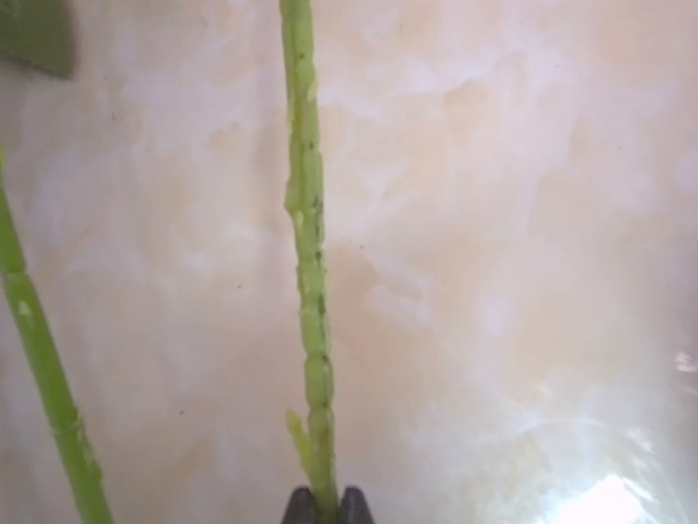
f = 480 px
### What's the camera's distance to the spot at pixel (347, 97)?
11.7 cm.

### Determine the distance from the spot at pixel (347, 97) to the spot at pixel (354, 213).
2.7 cm.

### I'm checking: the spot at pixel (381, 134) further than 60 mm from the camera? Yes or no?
Yes.

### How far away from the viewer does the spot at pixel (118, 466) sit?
11.4 cm.

